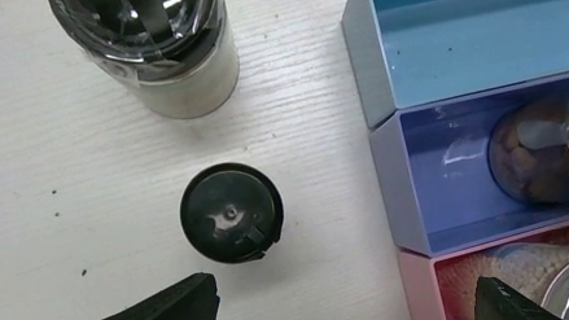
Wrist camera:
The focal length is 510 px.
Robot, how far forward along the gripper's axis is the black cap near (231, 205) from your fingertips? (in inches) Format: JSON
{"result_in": 2.2}
